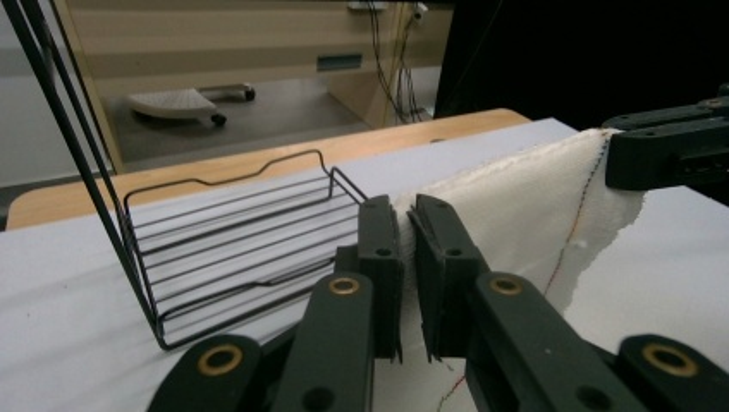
<question>Can you tell me which is farther away, point column 638, row 361 or the cloth at column 518, row 206?</question>
<answer>The cloth at column 518, row 206</answer>
<question>If I'm looking through this camera, how far away is the rack at column 232, row 241? In centimetres, please.</question>
<answer>~35.7 cm</answer>
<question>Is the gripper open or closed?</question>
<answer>The gripper is nearly closed, with only a narrow gap between its fingers.</answer>
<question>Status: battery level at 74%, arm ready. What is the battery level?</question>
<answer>The battery level is 74%.</answer>
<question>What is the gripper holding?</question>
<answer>It is holding a piece of white cloth.</answer>
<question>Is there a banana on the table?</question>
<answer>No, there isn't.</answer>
